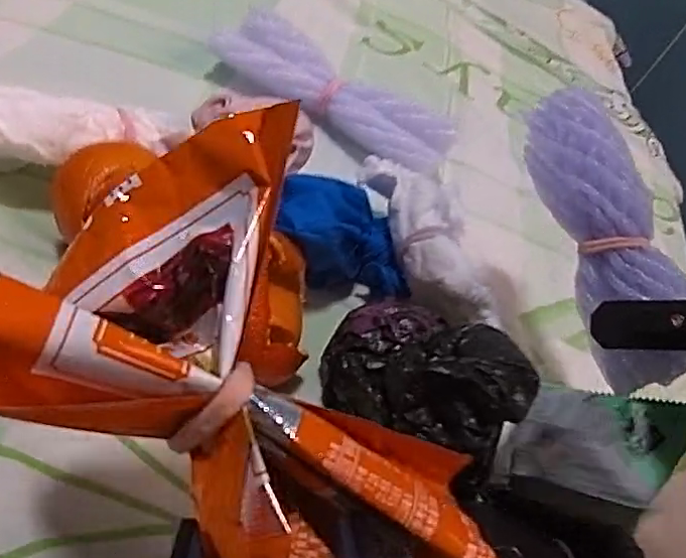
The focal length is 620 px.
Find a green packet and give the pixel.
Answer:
(611, 445)

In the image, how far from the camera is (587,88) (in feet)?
2.084

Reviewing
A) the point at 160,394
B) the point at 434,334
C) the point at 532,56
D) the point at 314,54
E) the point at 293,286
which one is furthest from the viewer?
the point at 532,56

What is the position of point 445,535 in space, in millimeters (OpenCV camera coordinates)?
(21, 48, 110)

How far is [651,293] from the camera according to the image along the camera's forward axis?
0.225 m

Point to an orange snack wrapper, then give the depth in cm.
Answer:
(166, 314), 11.5 cm

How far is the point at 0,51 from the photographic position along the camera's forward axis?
0.991 ft

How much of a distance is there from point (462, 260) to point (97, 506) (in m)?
0.167

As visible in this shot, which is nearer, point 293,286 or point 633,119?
point 293,286

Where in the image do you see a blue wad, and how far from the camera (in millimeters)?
(338, 233), 244 millimeters

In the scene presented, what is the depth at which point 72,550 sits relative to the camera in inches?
6.14

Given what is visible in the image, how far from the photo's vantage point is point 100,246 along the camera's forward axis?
119 mm

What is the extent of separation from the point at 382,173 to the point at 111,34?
0.662ft

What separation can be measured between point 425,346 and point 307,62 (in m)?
0.216

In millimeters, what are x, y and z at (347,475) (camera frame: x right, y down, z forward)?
(1, 35, 108)

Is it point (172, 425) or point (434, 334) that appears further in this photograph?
point (434, 334)

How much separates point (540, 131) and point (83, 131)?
0.189 meters

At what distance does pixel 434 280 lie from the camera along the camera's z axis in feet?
0.807

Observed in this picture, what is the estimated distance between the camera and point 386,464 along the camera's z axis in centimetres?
11.3

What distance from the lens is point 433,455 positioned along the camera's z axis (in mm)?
122
